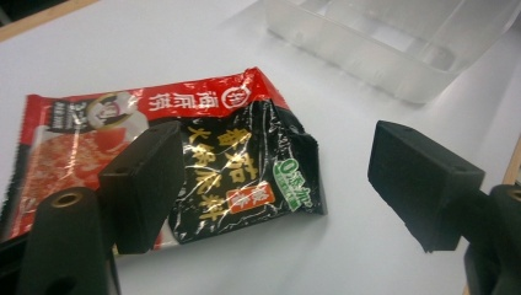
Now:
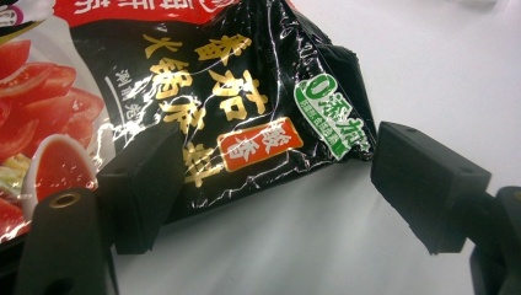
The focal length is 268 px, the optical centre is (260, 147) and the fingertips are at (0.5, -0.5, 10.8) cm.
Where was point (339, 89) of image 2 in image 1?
[299, 168]
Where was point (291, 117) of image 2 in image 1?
[270, 183]
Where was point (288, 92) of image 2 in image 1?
[270, 167]
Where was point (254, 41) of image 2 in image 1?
[253, 134]
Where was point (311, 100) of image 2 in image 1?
[282, 174]
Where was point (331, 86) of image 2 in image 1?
[294, 167]
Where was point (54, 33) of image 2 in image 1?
[139, 123]
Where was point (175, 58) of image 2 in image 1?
[206, 143]
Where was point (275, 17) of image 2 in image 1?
[267, 118]
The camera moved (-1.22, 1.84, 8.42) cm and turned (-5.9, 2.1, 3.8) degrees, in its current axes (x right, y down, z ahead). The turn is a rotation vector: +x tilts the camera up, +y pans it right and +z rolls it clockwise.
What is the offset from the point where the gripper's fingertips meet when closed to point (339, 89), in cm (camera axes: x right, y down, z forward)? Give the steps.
Same point in image 1: (299, 168)
Lens distortion: small
Without the rotation = (299, 168) rotated by (5.9, -2.1, -3.8) degrees = (289, 138)
Parallax in x = 289 - 339 = -50 px
Pixels from centre = 289 - 260 = 29 px
Depth = (focal length * move right - pixels from centre * move ahead) / parallax = (268 * (-1.22) - 29 * 8.42) / (-50) = (-326.96 - 244.18) / (-50) = -571.14 / (-50) = 11.4 cm
Right of the camera = (x - centre x) * depth / focal length = (339 - 260) * 11.4 / 268 = 3.4 cm
Down from the camera = (y - centre y) * depth / focal length = (89 - 147) * 11.4 / 268 = -2.5 cm
Offset = (right, down, depth) - fingertips = (3.4, -2.5, 11.4) - (0.5, -0.5, 10.8) = (2.9, -2.0, 0.6) cm
Between the fingers? maybe
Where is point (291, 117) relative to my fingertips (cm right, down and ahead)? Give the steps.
Same point in image 1: (270, 183)
Lens distortion: small
Without the rotation = (270, 183) rotated by (5.9, -2.1, -3.8) degrees = (262, 155)
Parallax in y = 155 - 117 = 38 px
Pixels from centre = 155 - 147 = 8 px
Depth = (focal length * move down - pixels from centre * move ahead) / parallax = (268 * 1.84 - 8 * 8.42) / 38 = (493.12 - 67.36) / 38 = 425.76 / 38 = 11.2 cm
Right of the camera = (x - centre x) * depth / focal length = (291 - 260) * 11.2 / 268 = 1.3 cm
Down from the camera = (y - centre y) * depth / focal length = (117 - 147) * 11.2 / 268 = -1.3 cm
Offset = (right, down, depth) - fingertips = (1.3, -1.3, 11.2) - (0.5, -0.5, 10.8) = (0.8, -0.8, 0.4) cm
Between the fingers? maybe
